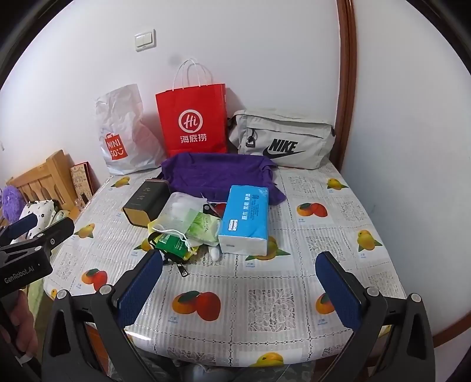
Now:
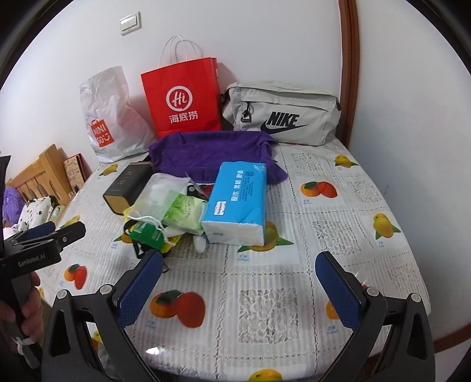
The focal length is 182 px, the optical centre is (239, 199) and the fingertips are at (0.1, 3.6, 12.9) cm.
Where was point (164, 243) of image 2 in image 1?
[187, 252]
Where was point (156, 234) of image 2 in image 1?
[179, 244]
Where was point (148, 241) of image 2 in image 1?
[172, 250]
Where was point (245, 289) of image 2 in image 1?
[252, 289]
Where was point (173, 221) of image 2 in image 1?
[194, 234]
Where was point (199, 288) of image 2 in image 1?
[215, 288]
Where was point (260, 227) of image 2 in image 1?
[264, 241]
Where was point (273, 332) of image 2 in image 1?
[275, 322]
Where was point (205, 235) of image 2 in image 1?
[219, 246]
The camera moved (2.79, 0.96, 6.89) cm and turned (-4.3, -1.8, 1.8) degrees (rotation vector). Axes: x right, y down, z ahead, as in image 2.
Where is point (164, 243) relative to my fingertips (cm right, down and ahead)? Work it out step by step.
Same point in image 1: (187, 252)
Lens distortion: small
Corrected for the turn = (187, 252) rotated by (4.3, 1.8, -1.8) degrees = (195, 239)
Shift in x = 195 − 164 = 31 px
Pixels from centre = 195 − 239 = -44 px
Depth = (focal length × move right − pixels from centre × move ahead) / shift = (182 × 2.79 − (-44) × 6.89) / 31 = (507.78 − (-303.16)) / 31 = 810.94 / 31 = 26.2 cm
Right of the camera ≈ -11.8 cm
Down from the camera ≈ 6.9 cm
Offset = (right, down, depth) − fingertips = (-11.8, 6.9, 26.2) − (0.1, 3.6, 12.9) = (-11.9, 3.3, 13.3) cm
Is that point where the fingertips would close? no
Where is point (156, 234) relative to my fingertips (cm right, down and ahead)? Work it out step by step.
Same point in image 1: (179, 244)
Lens distortion: too large to triangulate
Estimated depth ≈ 25.2 cm
Right of the camera ≈ -12.6 cm
Down from the camera ≈ 5.3 cm
Offset = (right, down, depth) − fingertips = (-12.6, 5.3, 25.2) − (0.1, 3.6, 12.9) = (-12.7, 1.7, 12.3) cm
Is that point where the fingertips would close? no
